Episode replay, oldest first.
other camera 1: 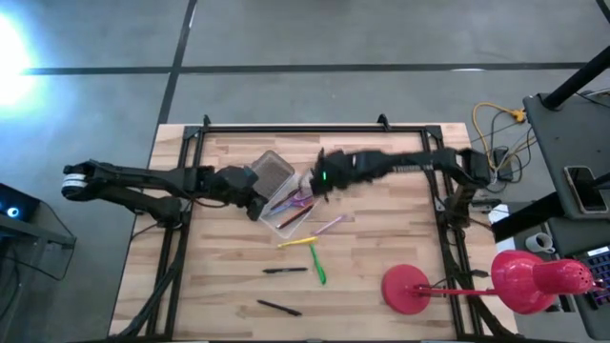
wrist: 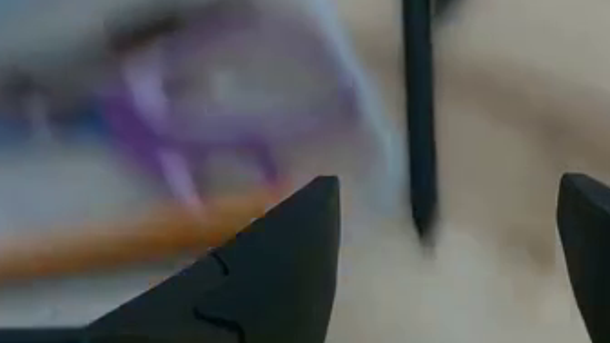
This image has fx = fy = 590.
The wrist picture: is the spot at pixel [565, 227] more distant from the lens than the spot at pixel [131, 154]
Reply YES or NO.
NO
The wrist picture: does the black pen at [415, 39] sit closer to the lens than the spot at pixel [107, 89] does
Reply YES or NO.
YES
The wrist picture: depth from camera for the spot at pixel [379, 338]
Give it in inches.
8.8 inches
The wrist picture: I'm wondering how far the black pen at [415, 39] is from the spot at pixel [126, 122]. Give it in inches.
4.6 inches
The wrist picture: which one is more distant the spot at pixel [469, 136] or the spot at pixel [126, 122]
the spot at pixel [126, 122]
